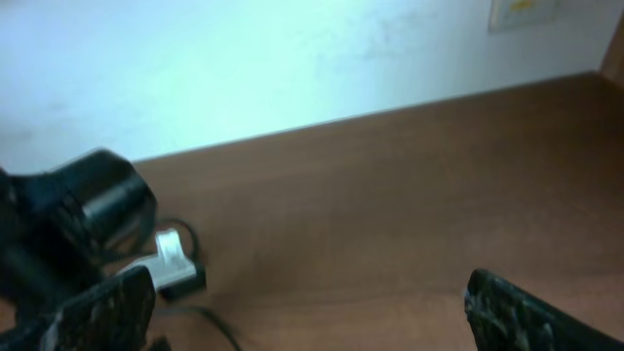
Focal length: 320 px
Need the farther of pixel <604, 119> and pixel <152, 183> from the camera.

pixel <152, 183>

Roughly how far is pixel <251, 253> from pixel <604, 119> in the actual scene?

64.6 cm

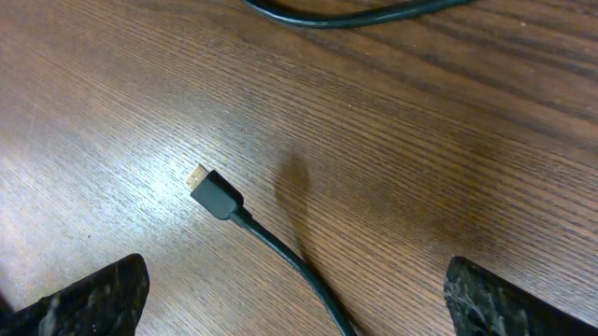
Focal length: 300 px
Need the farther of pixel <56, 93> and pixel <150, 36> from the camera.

pixel <56, 93>

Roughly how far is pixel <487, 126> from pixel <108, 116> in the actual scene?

22.1 cm

